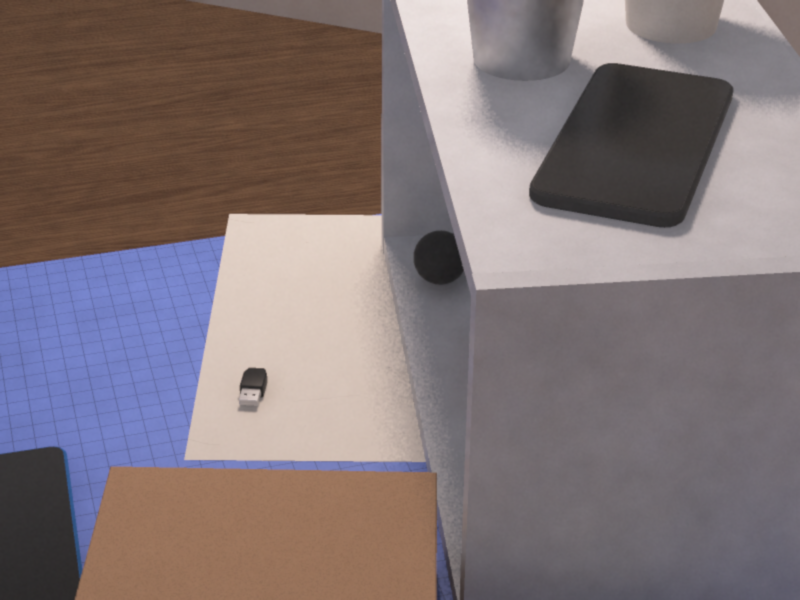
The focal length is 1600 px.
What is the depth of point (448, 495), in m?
0.92
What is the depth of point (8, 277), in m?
1.14
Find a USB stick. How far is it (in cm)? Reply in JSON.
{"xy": [252, 386], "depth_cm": 101.5}
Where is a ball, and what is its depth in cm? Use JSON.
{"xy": [438, 258], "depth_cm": 108.3}
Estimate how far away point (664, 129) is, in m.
0.83
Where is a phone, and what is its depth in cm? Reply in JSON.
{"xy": [634, 145], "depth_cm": 81.5}
